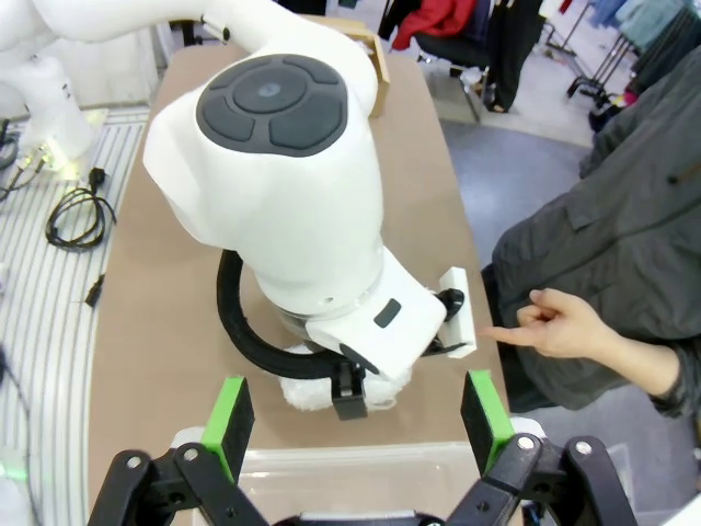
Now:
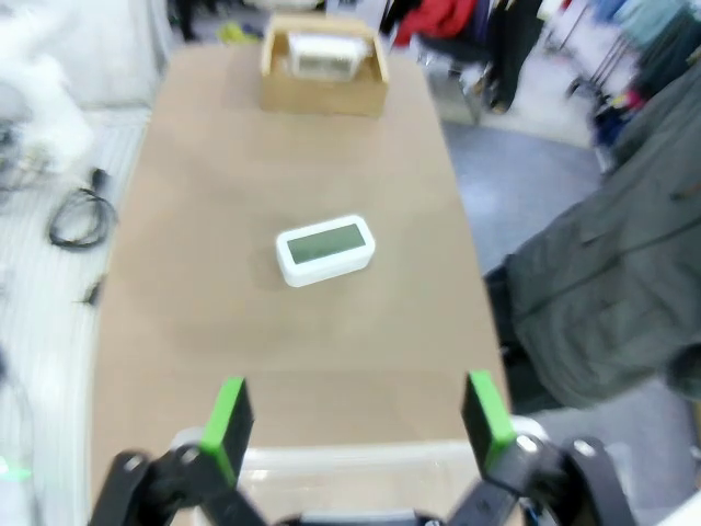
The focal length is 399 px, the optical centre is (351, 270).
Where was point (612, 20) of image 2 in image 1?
[613, 20]
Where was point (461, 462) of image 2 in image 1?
[461, 465]
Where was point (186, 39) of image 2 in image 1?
[187, 42]
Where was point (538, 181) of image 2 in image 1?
[538, 181]
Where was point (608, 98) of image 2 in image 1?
[610, 96]
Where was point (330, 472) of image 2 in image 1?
[329, 474]
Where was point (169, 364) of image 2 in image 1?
[167, 365]
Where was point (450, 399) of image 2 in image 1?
[451, 399]
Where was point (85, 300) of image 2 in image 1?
[83, 300]
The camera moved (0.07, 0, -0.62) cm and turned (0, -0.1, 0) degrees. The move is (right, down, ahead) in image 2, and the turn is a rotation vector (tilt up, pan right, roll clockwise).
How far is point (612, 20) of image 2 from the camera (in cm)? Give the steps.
Same point in image 1: (613, 20)
Lens distortion: too large to triangulate
Depth: about 216.3 cm
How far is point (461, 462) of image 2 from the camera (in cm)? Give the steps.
Same point in image 1: (461, 465)
Lens distortion: too large to triangulate
Depth: about 49.2 cm
